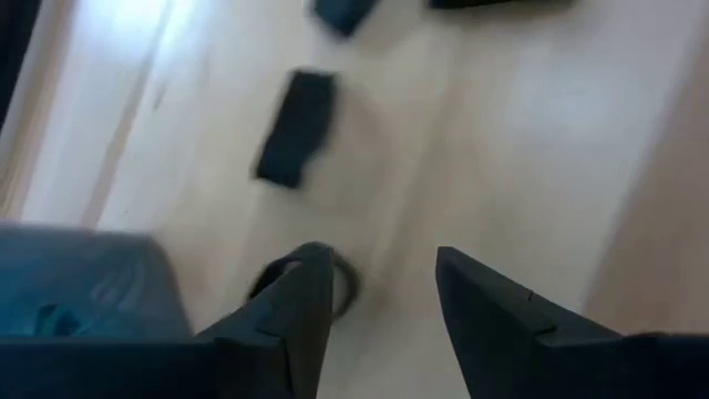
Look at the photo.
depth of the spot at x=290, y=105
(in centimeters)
14 centimeters from the camera.
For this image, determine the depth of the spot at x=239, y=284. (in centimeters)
Close to 17 centimeters.
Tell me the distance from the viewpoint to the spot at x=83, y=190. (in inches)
About 8 inches from the camera.
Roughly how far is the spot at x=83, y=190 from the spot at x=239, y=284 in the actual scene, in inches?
Best guess: 4 inches.
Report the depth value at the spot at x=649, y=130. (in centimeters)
Maybe 12 centimeters.
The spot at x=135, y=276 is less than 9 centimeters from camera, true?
No
